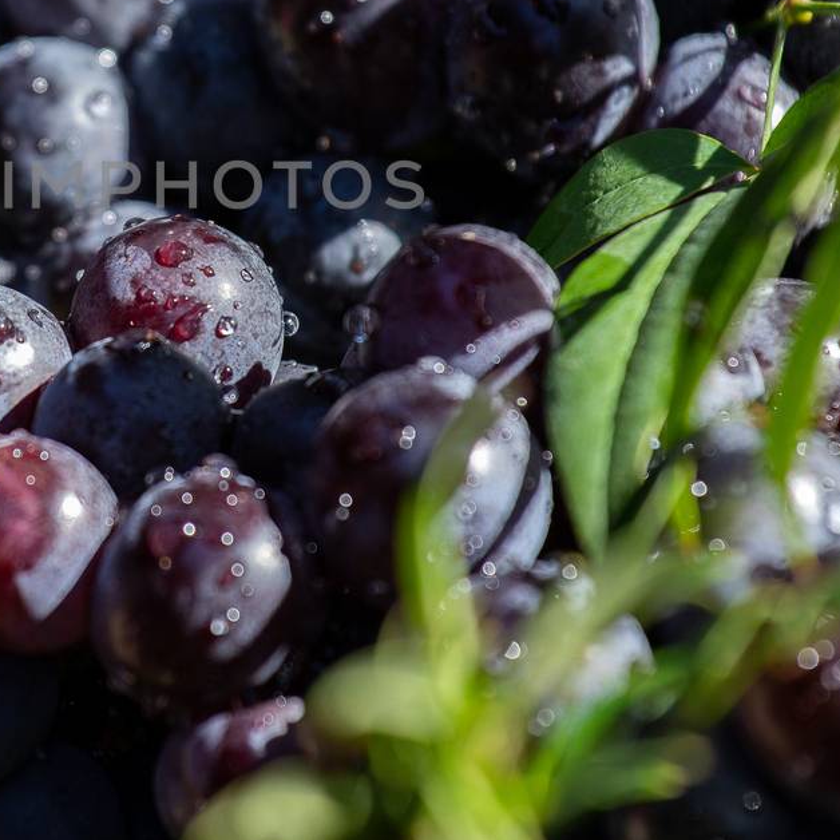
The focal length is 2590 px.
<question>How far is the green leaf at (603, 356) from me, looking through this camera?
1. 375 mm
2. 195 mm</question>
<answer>2. 195 mm</answer>
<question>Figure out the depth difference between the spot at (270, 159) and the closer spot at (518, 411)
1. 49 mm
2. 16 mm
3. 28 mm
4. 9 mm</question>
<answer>1. 49 mm</answer>
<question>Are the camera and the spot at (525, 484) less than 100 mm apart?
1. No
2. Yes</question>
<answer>1. No</answer>
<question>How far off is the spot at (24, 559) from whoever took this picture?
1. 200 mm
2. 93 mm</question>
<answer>1. 200 mm</answer>
